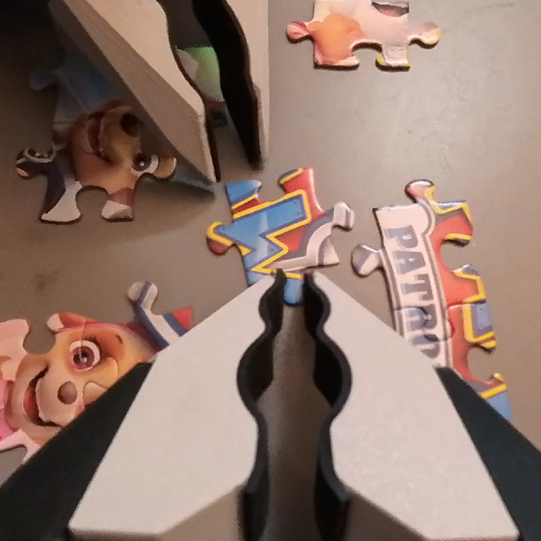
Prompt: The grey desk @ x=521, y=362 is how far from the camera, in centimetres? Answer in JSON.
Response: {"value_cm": 14.4}

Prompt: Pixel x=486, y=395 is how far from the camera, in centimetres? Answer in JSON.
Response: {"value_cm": 14.0}

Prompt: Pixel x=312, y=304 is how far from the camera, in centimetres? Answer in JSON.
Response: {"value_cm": 12.4}

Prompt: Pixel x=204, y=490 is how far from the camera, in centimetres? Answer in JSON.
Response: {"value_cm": 6.7}

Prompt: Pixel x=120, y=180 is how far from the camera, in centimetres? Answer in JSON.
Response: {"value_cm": 17.4}

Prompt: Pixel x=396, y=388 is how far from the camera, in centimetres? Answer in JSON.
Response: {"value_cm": 8.5}

